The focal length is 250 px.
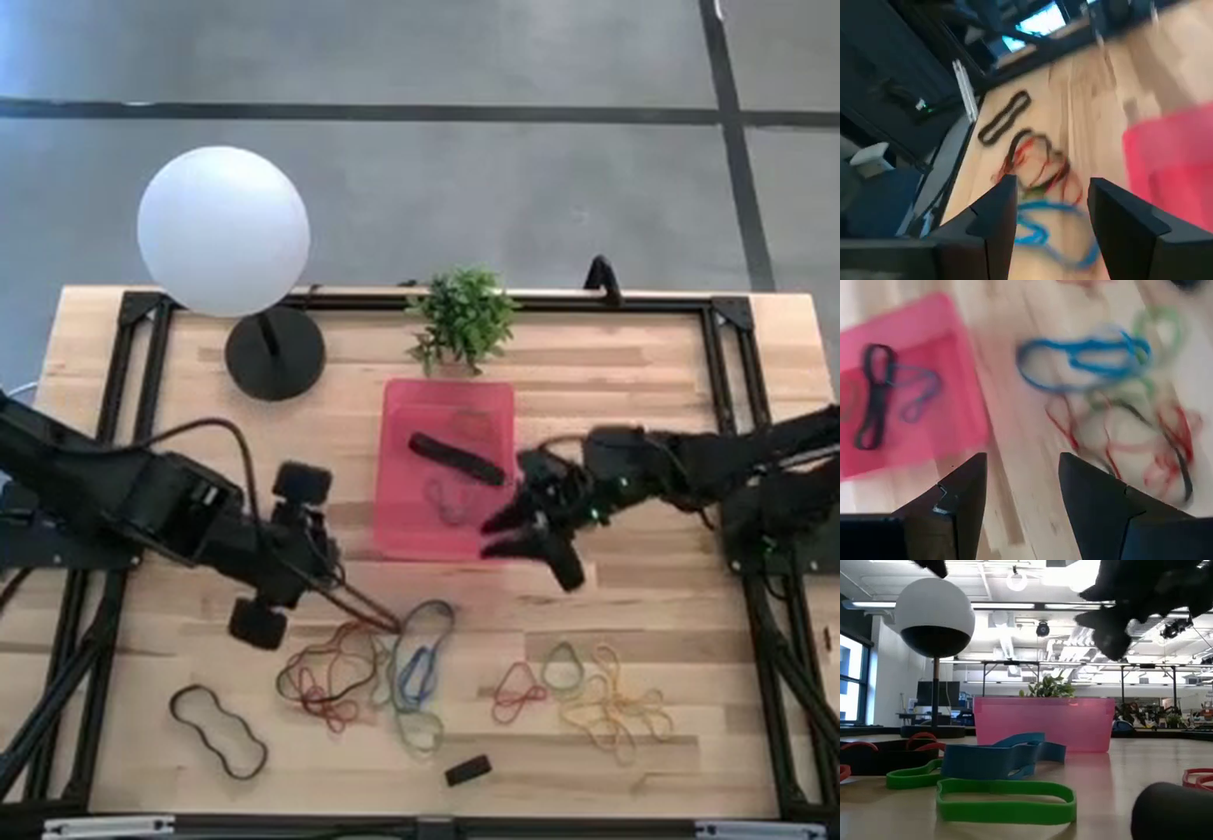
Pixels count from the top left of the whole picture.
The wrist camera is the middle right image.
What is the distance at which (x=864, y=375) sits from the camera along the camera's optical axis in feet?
1.07

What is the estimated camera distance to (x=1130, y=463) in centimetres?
28.8

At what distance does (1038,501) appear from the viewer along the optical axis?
0.29 m

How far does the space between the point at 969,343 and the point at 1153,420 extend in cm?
24.8

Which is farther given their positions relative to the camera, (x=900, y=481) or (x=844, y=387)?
(x=844, y=387)

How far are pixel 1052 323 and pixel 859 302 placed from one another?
1.028 ft

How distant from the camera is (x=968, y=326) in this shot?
346 millimetres

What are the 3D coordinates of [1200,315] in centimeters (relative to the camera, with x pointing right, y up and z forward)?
(19.6, 11.9, 30.2)

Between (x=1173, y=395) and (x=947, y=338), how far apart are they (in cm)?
29.3

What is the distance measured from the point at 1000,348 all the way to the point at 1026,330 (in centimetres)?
4.1

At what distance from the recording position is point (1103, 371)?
308 mm

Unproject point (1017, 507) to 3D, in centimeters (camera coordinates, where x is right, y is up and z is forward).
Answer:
(-1.1, -10.4, 29.8)

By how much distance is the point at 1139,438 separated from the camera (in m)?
0.29

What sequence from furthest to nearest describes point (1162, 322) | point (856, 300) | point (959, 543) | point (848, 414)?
point (856, 300), point (848, 414), point (1162, 322), point (959, 543)

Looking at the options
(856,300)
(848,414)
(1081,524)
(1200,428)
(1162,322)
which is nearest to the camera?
(1081,524)

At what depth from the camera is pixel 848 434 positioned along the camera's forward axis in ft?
1.14

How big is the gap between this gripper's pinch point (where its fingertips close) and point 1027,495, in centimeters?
20.1

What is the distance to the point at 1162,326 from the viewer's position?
30.6cm

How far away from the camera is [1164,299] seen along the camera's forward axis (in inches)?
12.25

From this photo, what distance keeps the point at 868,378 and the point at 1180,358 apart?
0.39m

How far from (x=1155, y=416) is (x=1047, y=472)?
136 mm

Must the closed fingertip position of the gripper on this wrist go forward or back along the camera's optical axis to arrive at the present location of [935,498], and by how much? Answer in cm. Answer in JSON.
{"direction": "back", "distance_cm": 4.6}

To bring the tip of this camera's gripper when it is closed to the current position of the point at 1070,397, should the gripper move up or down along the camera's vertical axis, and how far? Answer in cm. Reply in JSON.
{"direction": "up", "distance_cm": 4.8}

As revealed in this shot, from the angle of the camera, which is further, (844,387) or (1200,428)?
(844,387)

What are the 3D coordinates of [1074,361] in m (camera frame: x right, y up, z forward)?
(0.058, 0.071, 0.316)

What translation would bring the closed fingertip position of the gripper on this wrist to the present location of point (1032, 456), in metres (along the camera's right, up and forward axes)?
(0.006, -0.024, 0.195)

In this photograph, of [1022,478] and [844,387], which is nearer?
[1022,478]
